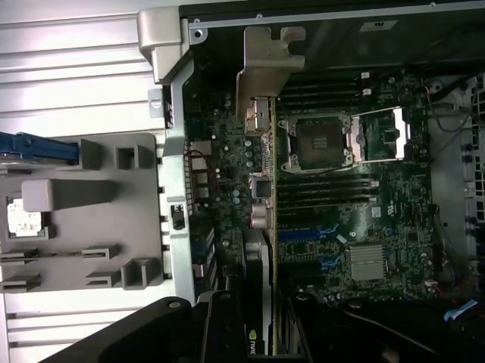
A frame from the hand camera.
With respect to the silver bracket at x=164, y=44, the CPU socket at x=322, y=144 is positioned to the right in the frame.
With the CPU socket at x=322, y=144 as reference, camera depth of the silver bracket at x=164, y=44: closer.
In this shot, the vertical image direction of the silver bracket at x=164, y=44 with respect to the CPU socket at x=322, y=144 is up.
